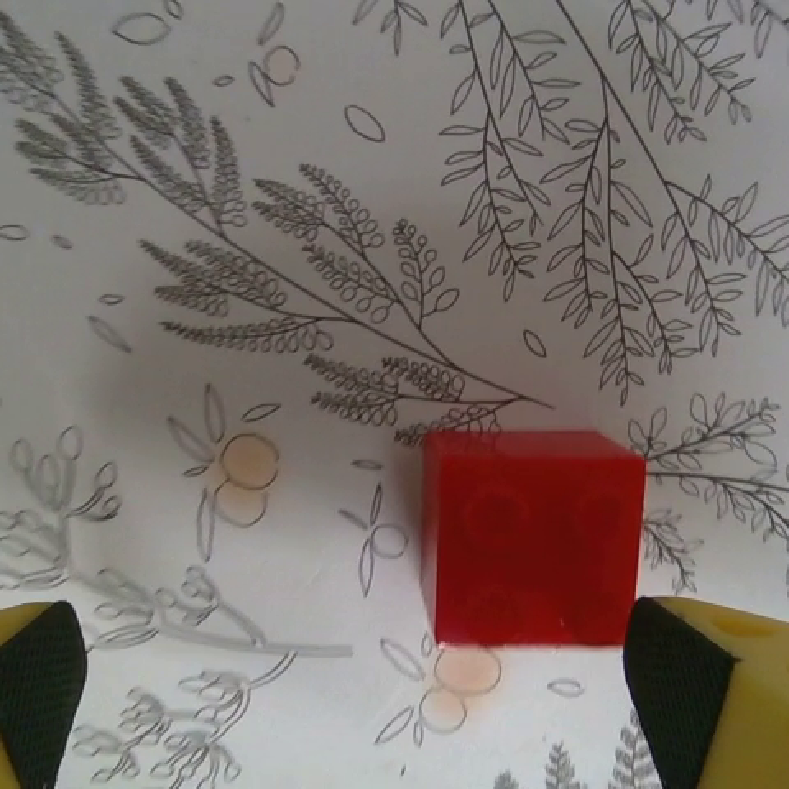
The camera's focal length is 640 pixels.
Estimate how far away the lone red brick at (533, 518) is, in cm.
10.2
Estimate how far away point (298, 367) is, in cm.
11.3
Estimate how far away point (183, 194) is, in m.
0.109
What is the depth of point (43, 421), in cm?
11.5
